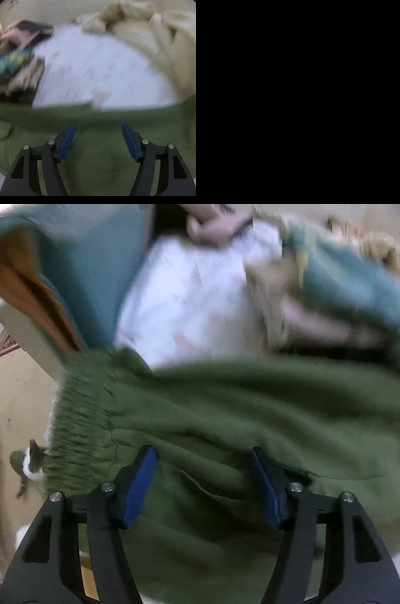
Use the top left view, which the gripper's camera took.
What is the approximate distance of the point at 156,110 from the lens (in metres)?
0.195

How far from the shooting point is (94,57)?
13.64 inches

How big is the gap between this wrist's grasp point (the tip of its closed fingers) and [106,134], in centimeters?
5.9

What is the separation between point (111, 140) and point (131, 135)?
0.095 meters

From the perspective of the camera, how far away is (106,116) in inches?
7.40

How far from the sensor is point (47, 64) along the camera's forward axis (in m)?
0.349

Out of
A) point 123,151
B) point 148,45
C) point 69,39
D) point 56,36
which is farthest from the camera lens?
point 56,36

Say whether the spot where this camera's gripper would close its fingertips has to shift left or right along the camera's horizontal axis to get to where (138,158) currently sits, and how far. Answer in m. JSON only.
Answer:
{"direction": "right", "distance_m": 0.031}

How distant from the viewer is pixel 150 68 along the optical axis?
29.4 centimetres

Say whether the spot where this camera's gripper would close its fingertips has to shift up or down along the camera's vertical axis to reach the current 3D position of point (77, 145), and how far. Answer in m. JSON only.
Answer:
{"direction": "down", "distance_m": 0.053}

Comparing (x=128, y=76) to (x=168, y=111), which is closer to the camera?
(x=168, y=111)

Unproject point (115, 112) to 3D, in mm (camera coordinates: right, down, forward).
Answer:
(36, 30, 194)

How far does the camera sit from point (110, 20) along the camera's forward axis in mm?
506

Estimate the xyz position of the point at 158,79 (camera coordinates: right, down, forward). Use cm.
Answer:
(20.8, -6.5, 26.4)

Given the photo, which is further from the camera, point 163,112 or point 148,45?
point 148,45

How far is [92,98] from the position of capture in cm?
24.0

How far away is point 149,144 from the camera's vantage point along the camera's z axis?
0.223 feet

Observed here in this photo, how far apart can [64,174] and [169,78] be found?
0.408 m

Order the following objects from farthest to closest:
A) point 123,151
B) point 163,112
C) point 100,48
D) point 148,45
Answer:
point 100,48
point 148,45
point 163,112
point 123,151

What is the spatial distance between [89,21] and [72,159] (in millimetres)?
788

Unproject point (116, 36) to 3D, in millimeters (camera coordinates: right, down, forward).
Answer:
(116, -394, 488)

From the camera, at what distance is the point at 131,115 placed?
192mm

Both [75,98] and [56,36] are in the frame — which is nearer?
[75,98]

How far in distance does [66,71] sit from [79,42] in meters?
0.265

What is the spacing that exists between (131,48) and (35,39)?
70.1cm

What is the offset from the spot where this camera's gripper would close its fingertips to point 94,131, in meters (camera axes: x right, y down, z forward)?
(-0.009, 0.027, 0.049)

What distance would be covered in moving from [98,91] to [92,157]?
0.165m
